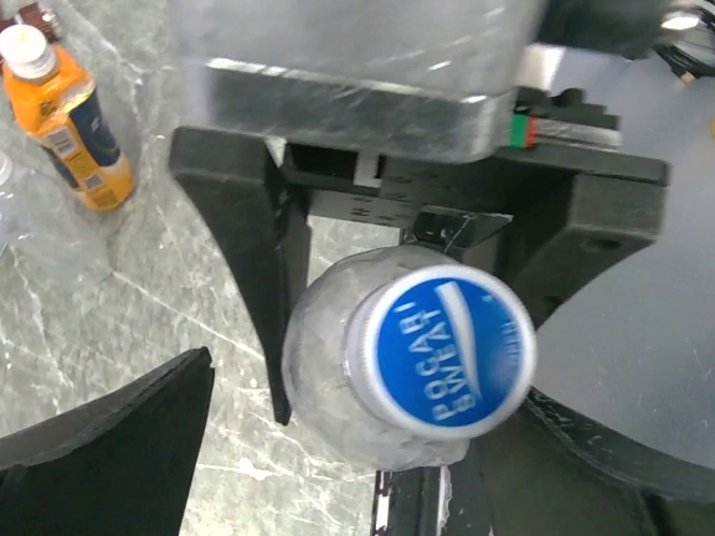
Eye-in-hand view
- Find the left/right offset of the bottle at pixel (51, 89) relative to the tips of the gripper. Answer in millimeters.
- Left: 222 mm.
- Find the left/right offset of the cap at pixel (442, 331) relative to the tips of the gripper. Answer in millimeters.
- Right: 19 mm.
- In gripper-forward terms, how far away is the bottle at pixel (51, 89) from the tips? Answer in millimeters.
- About 279 mm.
